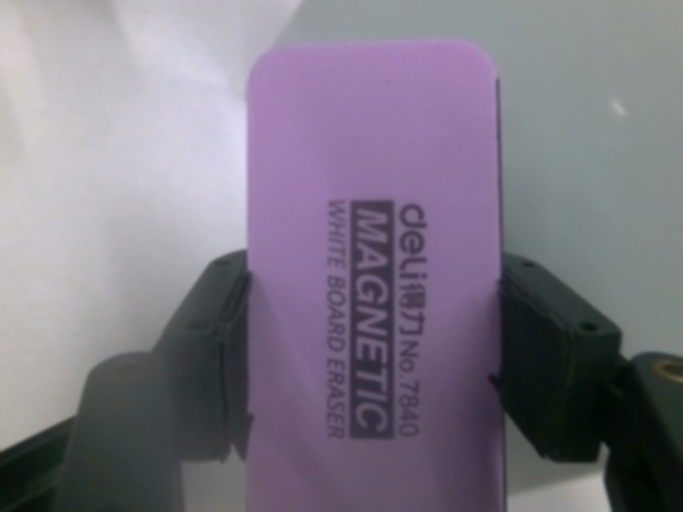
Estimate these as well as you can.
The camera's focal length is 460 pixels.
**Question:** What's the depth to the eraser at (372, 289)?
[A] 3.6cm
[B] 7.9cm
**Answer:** B

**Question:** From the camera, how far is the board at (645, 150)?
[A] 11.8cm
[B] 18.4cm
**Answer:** A

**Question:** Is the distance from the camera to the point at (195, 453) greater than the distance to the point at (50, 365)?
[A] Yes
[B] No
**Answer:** B

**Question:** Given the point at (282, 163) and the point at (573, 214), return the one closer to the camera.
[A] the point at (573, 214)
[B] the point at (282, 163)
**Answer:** B

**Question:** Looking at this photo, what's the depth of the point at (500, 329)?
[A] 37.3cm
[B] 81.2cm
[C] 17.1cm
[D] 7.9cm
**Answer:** D

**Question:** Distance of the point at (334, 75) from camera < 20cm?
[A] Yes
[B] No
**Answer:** A

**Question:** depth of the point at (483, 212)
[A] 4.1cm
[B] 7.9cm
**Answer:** B

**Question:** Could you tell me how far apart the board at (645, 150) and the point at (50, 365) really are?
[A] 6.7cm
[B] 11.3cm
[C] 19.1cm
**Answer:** C

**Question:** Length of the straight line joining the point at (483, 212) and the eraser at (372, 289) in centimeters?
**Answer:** 2.3cm

